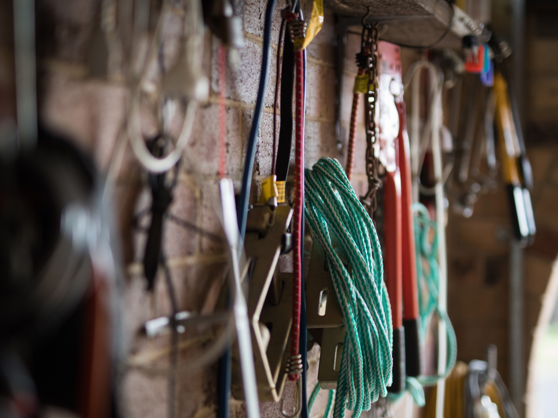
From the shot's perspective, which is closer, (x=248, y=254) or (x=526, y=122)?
(x=248, y=254)

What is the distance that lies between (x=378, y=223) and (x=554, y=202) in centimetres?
130

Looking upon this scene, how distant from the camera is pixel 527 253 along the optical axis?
2321 mm

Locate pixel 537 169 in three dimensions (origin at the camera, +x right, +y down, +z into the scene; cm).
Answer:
(104, -16, 228)

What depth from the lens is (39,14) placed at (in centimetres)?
57

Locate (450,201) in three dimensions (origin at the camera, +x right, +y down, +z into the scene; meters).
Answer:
(0.67, -0.03, 2.25)

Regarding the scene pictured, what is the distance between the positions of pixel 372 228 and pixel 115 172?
0.48 m

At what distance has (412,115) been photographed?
5.74ft

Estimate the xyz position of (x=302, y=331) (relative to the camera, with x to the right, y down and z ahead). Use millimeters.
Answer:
(37, 193, 908)

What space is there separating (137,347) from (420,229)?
104 centimetres

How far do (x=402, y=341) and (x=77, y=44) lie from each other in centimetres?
80

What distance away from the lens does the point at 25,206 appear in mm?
487

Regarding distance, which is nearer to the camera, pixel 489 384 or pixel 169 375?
pixel 169 375

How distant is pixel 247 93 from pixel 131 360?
45cm

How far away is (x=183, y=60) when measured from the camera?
22.6 inches

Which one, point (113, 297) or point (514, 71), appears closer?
point (113, 297)

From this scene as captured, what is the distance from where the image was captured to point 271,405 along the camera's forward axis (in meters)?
1.00

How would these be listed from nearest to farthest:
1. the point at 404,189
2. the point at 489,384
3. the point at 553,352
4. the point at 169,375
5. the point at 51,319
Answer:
the point at 51,319, the point at 169,375, the point at 404,189, the point at 489,384, the point at 553,352

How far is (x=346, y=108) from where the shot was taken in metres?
1.31

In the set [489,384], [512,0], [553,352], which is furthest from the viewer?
[553,352]

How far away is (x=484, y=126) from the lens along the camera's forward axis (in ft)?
6.45

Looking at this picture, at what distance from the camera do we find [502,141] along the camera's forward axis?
1.81m

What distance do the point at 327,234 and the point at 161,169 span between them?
0.39m
